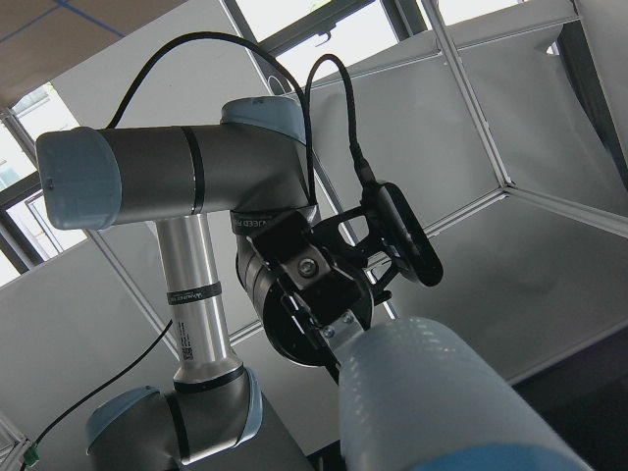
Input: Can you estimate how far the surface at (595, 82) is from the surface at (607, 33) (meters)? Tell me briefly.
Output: Around 0.35 m.
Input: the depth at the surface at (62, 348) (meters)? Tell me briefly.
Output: It's 2.74 m away.
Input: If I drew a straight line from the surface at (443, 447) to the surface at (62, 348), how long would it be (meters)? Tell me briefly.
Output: Somewhere around 3.12 m.
